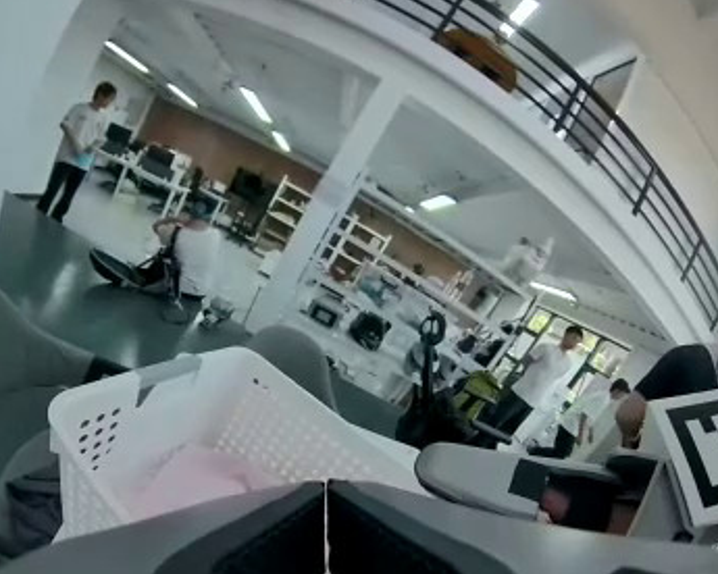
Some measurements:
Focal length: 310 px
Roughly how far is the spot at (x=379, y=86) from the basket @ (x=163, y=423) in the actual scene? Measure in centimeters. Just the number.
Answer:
272.5
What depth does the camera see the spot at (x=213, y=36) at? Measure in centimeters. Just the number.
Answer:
314.5
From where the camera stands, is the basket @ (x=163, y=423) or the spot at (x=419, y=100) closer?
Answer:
basket @ (x=163, y=423)
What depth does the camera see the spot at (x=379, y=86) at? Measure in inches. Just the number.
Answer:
91.7
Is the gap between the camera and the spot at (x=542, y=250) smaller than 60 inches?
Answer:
No
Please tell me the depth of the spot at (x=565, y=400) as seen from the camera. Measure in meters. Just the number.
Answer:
4.243
